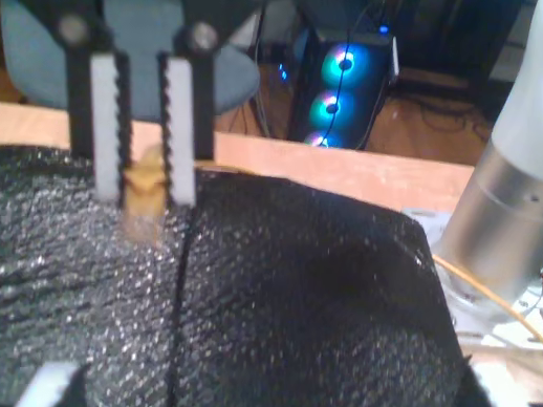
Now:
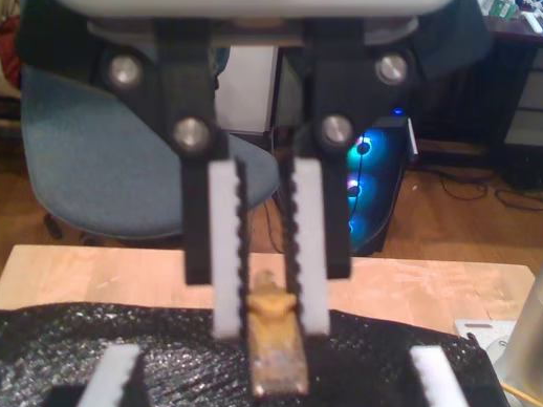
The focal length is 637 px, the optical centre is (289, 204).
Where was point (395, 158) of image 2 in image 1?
[377, 78]
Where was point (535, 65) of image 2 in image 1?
out of view
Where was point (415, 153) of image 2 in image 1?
[396, 74]
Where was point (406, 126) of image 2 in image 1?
[390, 45]
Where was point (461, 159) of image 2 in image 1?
[444, 91]
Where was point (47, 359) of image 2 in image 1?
[2, 188]
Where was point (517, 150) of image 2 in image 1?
[500, 86]
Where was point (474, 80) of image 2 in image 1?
[466, 10]
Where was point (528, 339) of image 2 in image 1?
[464, 219]
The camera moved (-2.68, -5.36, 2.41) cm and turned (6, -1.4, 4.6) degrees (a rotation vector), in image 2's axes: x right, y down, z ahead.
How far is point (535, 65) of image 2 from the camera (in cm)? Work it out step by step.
Same point in image 1: out of view, so can't triangulate
Depth by eye ≈ 223.5 cm
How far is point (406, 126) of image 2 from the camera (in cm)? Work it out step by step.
Same point in image 1: (390, 45)
Lens distortion: small
Corrected for the turn = (390, 45) rotated by (-6, 1.4, -4.6) degrees = (394, 106)
Parallax in y = 106 − 126 = -20 px
Pixels from centre = 106 − 204 = -98 px
Depth = (focal length × move down − pixels from centre × move ahead) ÷ parallax = (637 × (-5.36) − (-98) × 2.41) ÷ (-20) = (-3414.32 − (-236.18)) ÷ (-20) = -3178.14 ÷ (-20) = 158.9 cm
